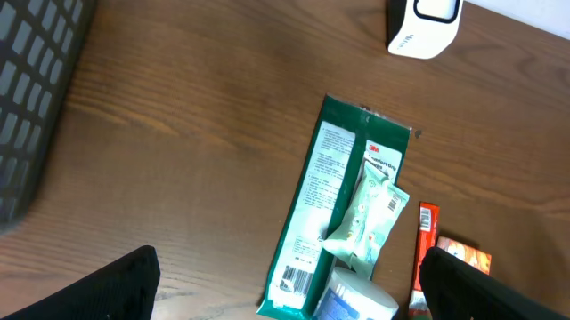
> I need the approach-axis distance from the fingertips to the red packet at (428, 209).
11.1 in
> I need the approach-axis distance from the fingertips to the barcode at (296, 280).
7.4 in
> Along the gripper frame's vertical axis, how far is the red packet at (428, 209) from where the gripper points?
7.1 in down
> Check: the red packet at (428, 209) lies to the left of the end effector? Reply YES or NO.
NO
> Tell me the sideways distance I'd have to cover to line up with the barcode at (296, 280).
0.5 in right
